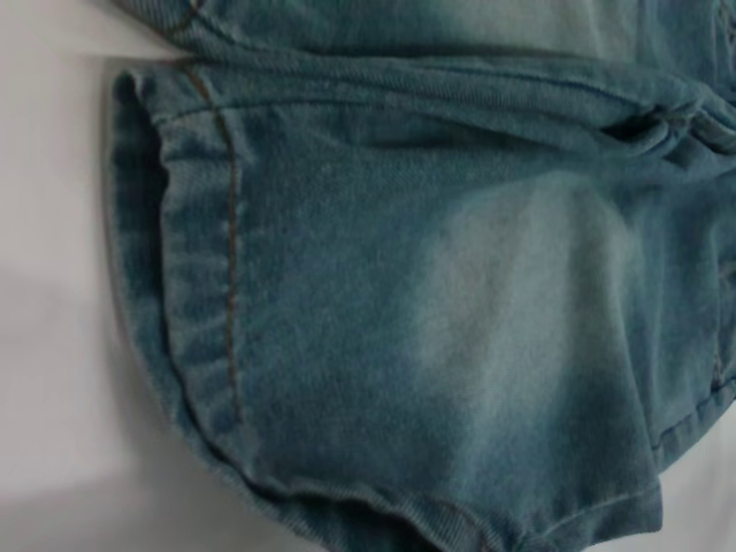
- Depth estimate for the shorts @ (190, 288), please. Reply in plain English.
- The range from the camera to the shorts @ (190, 288) is 15.9 centimetres.
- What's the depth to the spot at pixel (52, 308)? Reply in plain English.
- From where the picture was taken, the spot at pixel (52, 308) is about 14.3 centimetres away.
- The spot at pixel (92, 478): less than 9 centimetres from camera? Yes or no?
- no
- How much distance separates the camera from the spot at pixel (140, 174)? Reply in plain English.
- The camera's distance to the spot at pixel (140, 174) comes out to 15.5 centimetres.
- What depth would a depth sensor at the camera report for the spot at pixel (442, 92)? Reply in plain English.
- The photo places the spot at pixel (442, 92) at a depth of 19.2 centimetres.
